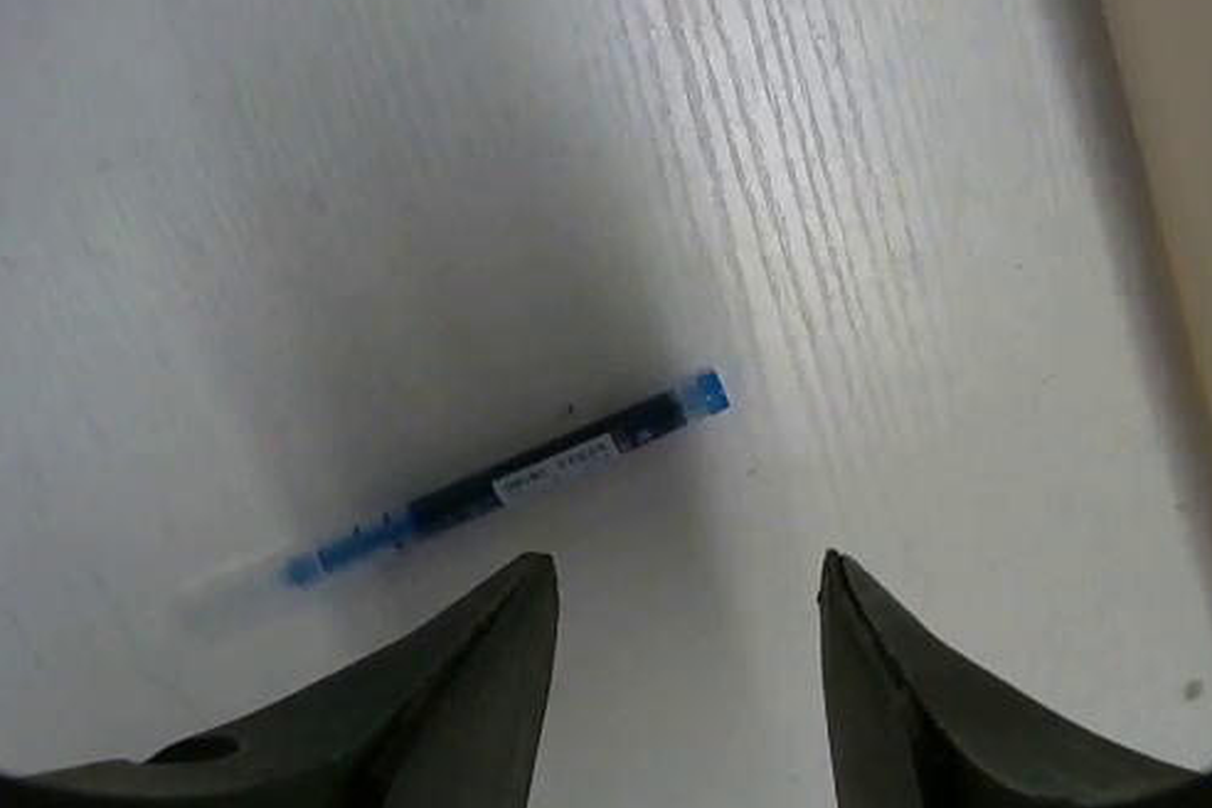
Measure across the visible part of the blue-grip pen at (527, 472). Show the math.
Physical size ≈ 11.7 cm
Opposite edges: (281, 581), (723, 387)
Size in pixels = √((723 − 281)² + (581 − 387)²) = 483 px
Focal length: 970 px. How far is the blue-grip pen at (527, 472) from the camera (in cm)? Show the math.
Depth = focal length × physical size ÷ size in pixels = 970 × 11.7 ÷ 483 = 23.5 cm
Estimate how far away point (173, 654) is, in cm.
23.7
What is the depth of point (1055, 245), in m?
0.23
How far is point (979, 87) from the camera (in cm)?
21.3
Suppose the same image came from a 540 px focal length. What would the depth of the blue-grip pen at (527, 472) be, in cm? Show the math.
Depth = focal length × physical size ÷ size in pixels = 540 × 11.7 ÷ 483 = 13.1 cm
